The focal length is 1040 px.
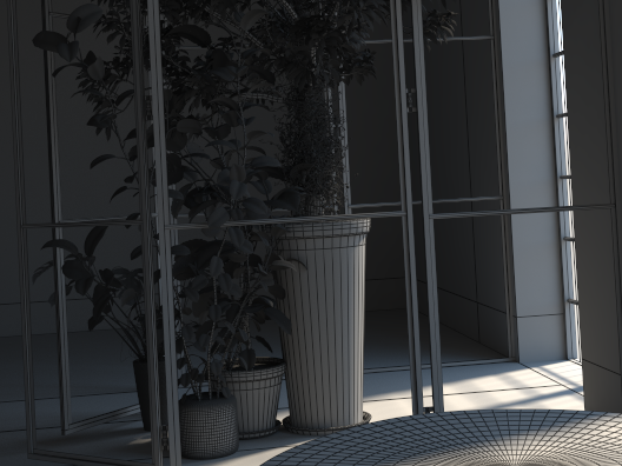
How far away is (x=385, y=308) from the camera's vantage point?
34.9 feet

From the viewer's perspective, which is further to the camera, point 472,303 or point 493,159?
point 472,303

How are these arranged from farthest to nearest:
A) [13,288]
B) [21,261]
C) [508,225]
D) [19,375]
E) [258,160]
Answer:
[13,288] > [19,375] > [508,225] > [21,261] > [258,160]

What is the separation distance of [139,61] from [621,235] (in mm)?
2325

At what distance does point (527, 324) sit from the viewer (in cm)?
719

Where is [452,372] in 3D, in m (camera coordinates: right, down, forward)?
(0.94, 0.92, 6.98)

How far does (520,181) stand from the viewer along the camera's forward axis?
23.4 ft

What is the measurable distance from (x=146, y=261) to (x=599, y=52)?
233cm

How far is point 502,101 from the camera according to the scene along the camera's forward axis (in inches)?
281

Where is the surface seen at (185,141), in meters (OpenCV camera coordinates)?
(-0.66, -0.49, 5.53)

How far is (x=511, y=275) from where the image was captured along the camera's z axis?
7.22 m

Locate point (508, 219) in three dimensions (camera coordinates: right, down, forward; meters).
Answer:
(1.37, -0.09, 7.21)

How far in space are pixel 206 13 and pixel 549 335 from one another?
3.28 m

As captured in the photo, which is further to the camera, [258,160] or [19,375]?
[19,375]

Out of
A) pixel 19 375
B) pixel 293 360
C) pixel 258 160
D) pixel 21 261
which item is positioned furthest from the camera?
pixel 19 375

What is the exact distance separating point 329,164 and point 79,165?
17.2ft

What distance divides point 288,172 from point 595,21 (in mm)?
1749

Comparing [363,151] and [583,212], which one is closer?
[583,212]

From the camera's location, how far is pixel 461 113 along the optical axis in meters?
8.26

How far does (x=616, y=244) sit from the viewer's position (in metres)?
4.81

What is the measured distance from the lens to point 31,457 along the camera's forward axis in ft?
16.6

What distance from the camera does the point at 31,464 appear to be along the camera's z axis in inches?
205

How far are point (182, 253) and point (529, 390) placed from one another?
246 centimetres
